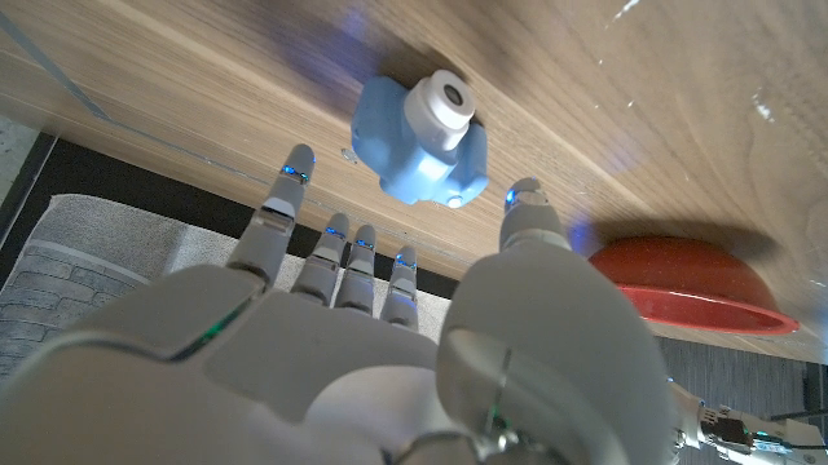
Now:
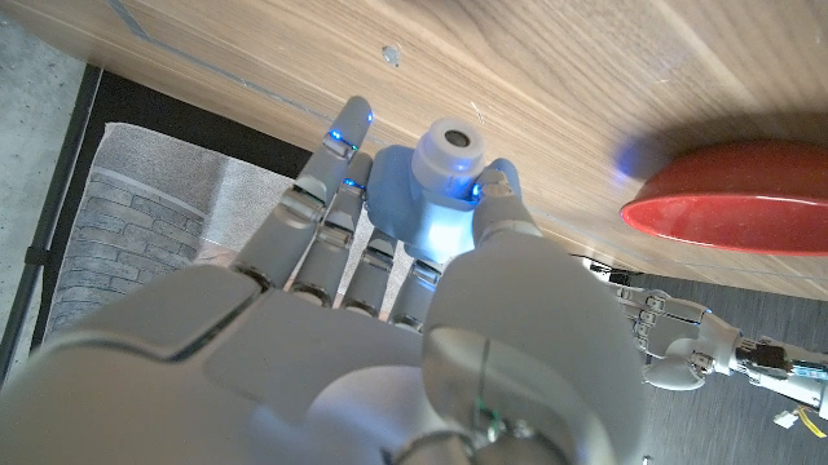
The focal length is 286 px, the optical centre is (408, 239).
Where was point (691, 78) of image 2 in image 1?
[603, 192]
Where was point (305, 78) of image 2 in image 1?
[270, 163]
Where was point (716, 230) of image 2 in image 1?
[648, 305]
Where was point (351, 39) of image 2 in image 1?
[312, 141]
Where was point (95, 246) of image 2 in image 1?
[17, 326]
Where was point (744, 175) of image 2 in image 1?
[657, 270]
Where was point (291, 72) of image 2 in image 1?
[256, 158]
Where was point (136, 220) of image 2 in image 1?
[73, 293]
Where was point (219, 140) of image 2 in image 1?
[181, 208]
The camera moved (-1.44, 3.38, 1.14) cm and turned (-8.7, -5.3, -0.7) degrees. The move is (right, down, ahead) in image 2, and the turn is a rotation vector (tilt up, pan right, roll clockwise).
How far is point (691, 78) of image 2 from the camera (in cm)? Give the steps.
In image 1: (603, 192)
Lens distortion: small, but non-square pixels can throw off triangulation
Depth ≈ 18.5 cm
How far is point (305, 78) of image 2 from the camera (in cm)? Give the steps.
In image 1: (270, 163)
Lens distortion: small, but non-square pixels can throw off triangulation
Depth ≈ 33.4 cm
